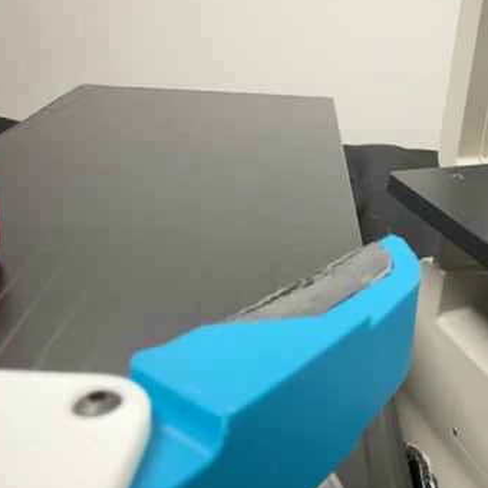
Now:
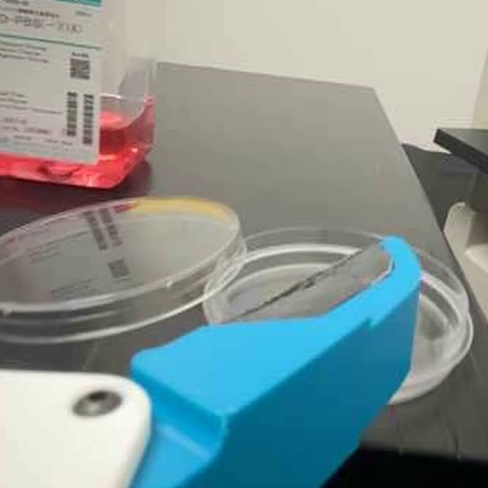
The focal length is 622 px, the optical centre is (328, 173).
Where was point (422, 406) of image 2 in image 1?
out of view
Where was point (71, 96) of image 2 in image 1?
out of view
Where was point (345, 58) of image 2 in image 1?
[313, 54]
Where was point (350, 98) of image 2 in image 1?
[302, 118]
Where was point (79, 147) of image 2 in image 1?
out of view
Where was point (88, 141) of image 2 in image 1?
out of view
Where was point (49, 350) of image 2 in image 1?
out of view
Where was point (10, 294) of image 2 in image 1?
out of view
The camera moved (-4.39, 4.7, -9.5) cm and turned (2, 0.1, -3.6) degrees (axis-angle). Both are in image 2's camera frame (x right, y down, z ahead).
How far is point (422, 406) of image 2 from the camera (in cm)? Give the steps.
Same point in image 1: out of view, so can't triangulate
Depth by eye: about 18.6 cm
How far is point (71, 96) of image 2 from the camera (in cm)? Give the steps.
Same point in image 1: out of view, so can't triangulate
Depth by eye: about 30.5 cm
